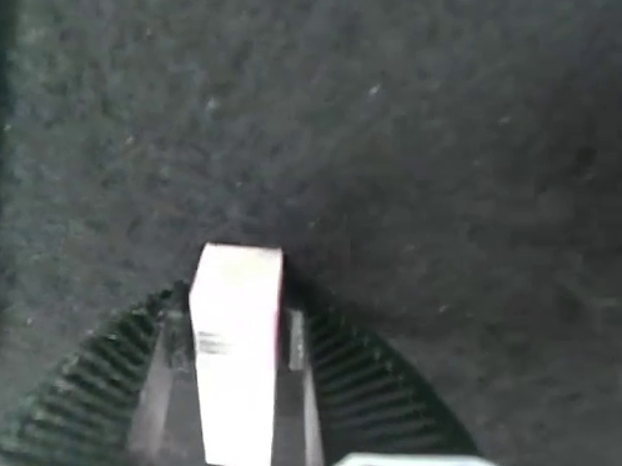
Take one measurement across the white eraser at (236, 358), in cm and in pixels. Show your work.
Actual size ≈ 1.8 cm
Edge pixels: (195, 356), (276, 360)
Apparent size = sqrt((276 - 195)^2 + (360 - 356)^2) = 81 px
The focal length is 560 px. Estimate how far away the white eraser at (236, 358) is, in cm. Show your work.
Distance = focal length * actual size / apparent size = 560 * 1.8 / 81 = 12.4 cm
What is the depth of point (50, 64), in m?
0.100
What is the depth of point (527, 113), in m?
0.088
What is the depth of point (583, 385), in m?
0.119
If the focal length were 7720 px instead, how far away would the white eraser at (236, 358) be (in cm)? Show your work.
Distance = focal length * actual size / apparent size = 7720 * 1.8 / 81 = 171.6 cm
